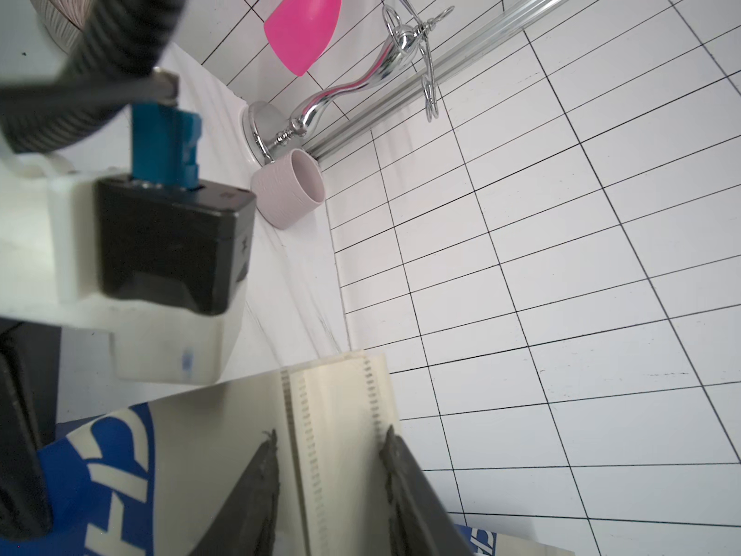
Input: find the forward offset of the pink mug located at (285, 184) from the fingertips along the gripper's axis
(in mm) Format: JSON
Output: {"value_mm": 419}
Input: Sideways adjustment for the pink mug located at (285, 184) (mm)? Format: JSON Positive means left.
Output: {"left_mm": 72}
